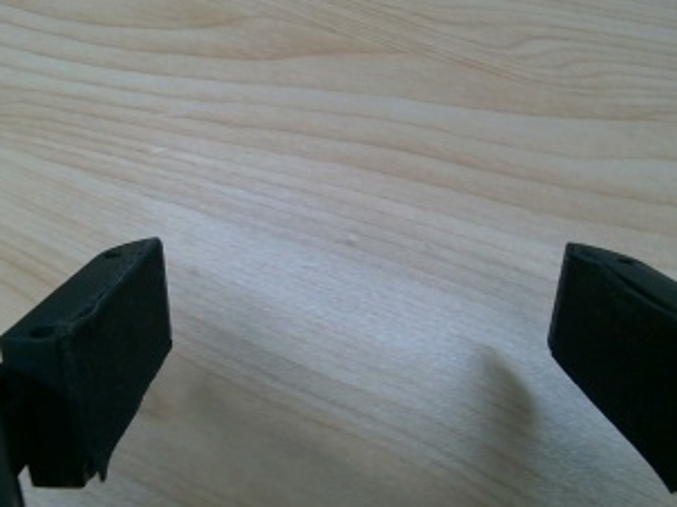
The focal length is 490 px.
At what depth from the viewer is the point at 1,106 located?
15.1cm

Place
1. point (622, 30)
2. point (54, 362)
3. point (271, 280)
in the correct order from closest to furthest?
point (54, 362) < point (271, 280) < point (622, 30)

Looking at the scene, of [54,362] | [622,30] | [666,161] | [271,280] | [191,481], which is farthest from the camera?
[622,30]

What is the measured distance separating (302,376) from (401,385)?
2.3 cm

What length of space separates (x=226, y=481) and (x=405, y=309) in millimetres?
57

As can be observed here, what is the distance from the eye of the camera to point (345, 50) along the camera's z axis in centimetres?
17.0

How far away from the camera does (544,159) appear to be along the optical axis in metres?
0.149

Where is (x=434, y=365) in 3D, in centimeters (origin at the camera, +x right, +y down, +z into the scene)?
(2.2, 2.6, 11.5)

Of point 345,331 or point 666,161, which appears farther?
point 666,161

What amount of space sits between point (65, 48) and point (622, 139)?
18.9 cm

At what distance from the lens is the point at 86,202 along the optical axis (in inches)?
5.26

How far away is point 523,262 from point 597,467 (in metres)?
0.051

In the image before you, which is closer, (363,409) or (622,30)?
(363,409)

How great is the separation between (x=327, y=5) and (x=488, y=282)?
0.405 feet

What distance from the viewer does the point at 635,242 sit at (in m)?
0.137

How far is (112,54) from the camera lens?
16.5cm

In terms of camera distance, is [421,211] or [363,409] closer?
[363,409]

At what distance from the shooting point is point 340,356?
11.5 centimetres

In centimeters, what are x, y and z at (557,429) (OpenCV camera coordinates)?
(4.9, 3.9, 11.0)

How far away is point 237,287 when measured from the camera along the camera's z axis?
0.123 metres

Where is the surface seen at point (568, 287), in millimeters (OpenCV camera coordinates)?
(42, 6, 91)

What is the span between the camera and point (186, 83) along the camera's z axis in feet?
0.520

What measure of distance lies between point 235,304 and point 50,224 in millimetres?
58
